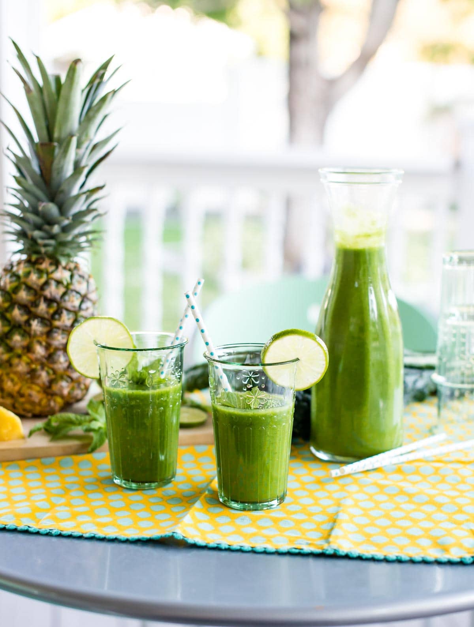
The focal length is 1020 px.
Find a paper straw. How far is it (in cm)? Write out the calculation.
Location: (385, 457)
Endpoints: (331, 476), (445, 434)
Span in pixels = √((445 − 331)² + (476 − 434)²) = 121 px
Physical span ≈ 10.5 cm
Depth = focal length × physical span / span in pixels = 1020 × 10.5 / 121 = 88.5 cm
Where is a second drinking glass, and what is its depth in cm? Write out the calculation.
Location: (251, 426)
Endpoints: (246, 344), (256, 508)
Span in pixels = √((256 − 246)² + (508 − 344)²) = 164 px
Physical span ≈ 13.0 cm
Depth = focal length × physical span / span in pixels = 1020 × 13.0 / 164 = 80.9 cm
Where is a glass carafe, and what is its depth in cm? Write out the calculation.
Location: (358, 324)
Endpoints: (354, 459), (363, 171)
Span in pixels = √((363 − 354)² + (459 − 171)²) = 288 px
Physical span ≈ 25.3 cm
Depth = focal length × physical span / span in pixels = 1020 × 25.3 / 288 = 89.6 cm
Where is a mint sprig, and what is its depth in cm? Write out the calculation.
Location: (77, 423)
Endpoints: (30, 430), (104, 423)
Span in pixels = √((104 − 30)² + (430 − 423)²) = 74 px
Physical span ≈ 6.8 cm
Depth = focal length × physical span / span in pixels = 1020 × 6.8 / 74 = 93.7 cm
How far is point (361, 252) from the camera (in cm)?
89.4
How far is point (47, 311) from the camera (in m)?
0.974
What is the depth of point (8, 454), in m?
0.896
